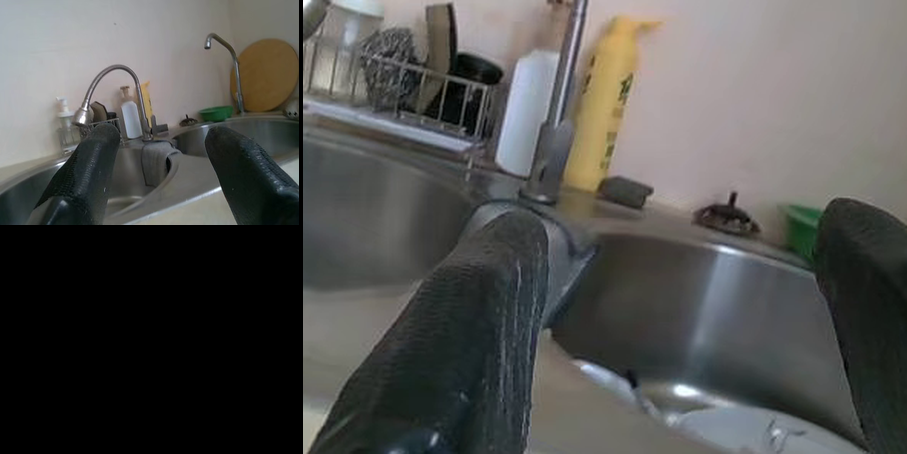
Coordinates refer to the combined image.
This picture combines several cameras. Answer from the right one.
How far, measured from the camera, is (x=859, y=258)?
0.084 m

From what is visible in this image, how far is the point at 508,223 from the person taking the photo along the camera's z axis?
3.75 inches

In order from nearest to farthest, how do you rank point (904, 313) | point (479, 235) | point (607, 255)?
point (904, 313) → point (479, 235) → point (607, 255)

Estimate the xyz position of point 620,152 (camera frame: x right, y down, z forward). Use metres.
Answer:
(0.017, -0.085, 0.703)

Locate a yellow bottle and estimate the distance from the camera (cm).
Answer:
(607, 101), 64.6 cm

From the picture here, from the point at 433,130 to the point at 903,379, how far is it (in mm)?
621

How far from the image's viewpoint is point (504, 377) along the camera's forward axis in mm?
70

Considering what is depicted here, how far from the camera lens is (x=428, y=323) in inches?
2.60

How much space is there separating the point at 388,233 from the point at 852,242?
571mm

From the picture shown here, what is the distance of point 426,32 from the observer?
659mm

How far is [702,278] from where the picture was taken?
0.612 metres

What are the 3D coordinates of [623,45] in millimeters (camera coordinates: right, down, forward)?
(19, -192, 644)

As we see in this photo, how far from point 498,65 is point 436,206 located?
19.2cm

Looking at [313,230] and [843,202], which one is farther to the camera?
[313,230]

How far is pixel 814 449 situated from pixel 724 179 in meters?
0.297

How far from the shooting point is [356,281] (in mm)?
610

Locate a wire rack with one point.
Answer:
[392,94]

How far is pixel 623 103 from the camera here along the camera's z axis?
668 millimetres

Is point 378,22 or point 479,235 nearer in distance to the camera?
point 479,235
